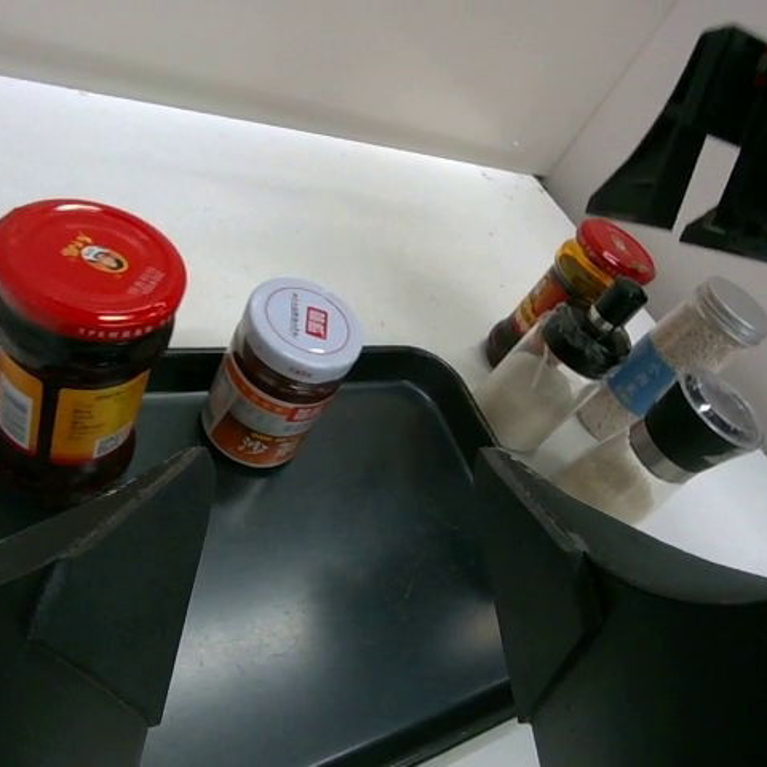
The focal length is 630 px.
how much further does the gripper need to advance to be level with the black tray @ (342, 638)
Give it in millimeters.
23 mm
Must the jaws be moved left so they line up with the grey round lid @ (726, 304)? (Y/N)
N
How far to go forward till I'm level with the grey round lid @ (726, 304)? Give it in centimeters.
24 cm
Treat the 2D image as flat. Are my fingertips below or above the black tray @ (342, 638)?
above
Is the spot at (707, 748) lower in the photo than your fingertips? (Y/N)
Y
